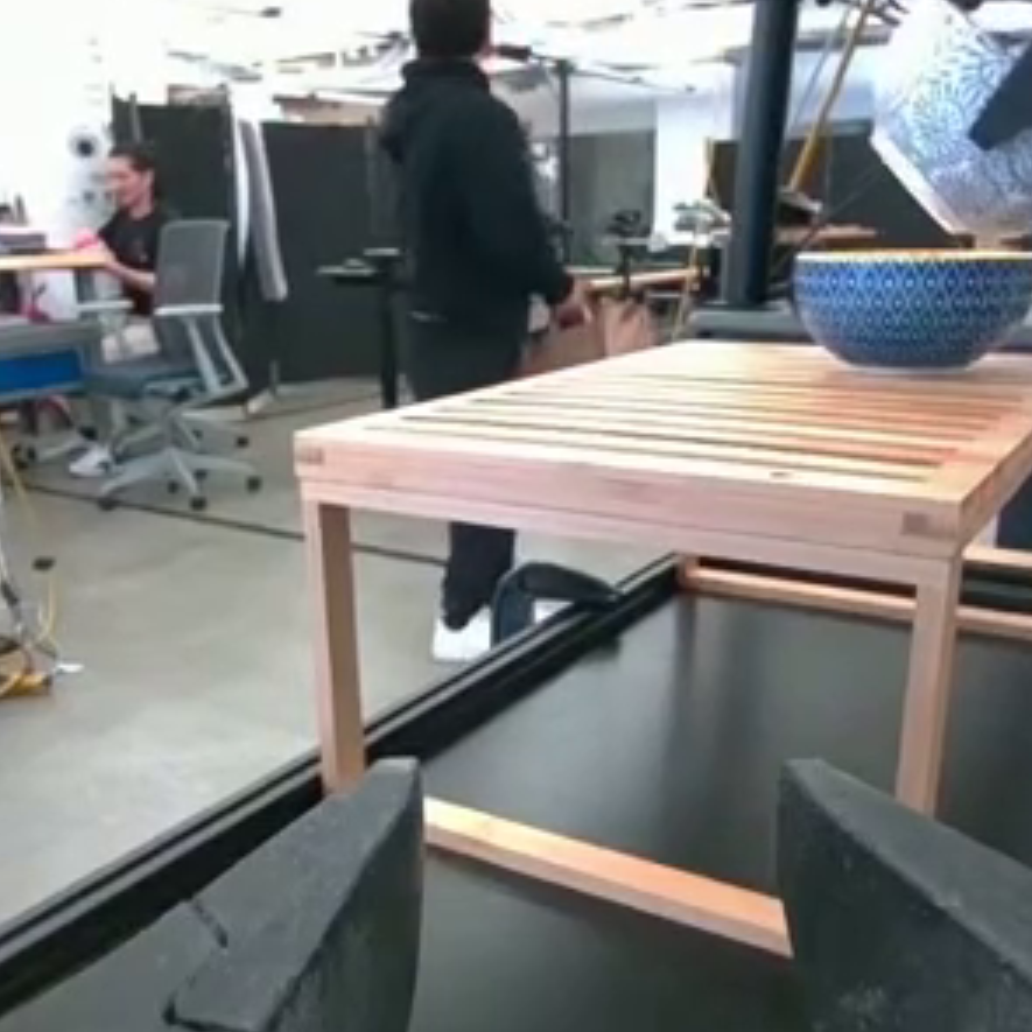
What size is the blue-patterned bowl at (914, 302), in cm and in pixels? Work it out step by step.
Physical span ~ 10.9 cm
Edge pixels: (795, 309), (1026, 309)
Apparent span = 1026 - 795 = 231 px
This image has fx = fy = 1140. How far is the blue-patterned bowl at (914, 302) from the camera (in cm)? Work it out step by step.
Depth = focal length * physical span / apparent span = 1140 * 10.9 / 231 = 53.8 cm
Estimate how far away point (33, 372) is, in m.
4.666
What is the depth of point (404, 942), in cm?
9.5
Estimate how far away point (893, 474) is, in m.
0.359
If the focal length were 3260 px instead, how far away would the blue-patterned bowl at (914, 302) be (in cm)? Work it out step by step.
Depth = focal length * physical span / apparent span = 3260 * 10.9 / 231 = 153.8 cm
